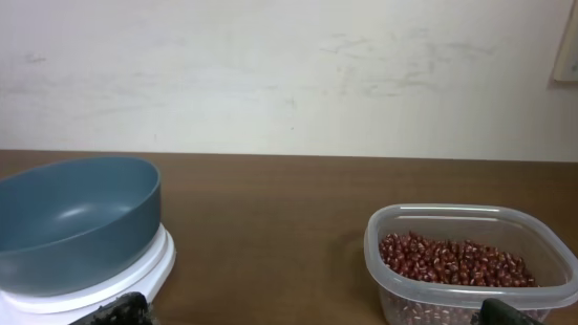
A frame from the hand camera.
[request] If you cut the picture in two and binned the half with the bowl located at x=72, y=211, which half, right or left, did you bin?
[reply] left
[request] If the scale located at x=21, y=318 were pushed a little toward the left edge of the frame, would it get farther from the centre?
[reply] yes
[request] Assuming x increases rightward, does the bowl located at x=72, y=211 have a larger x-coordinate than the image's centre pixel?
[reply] no
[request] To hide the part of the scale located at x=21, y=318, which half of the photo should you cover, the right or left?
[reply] left
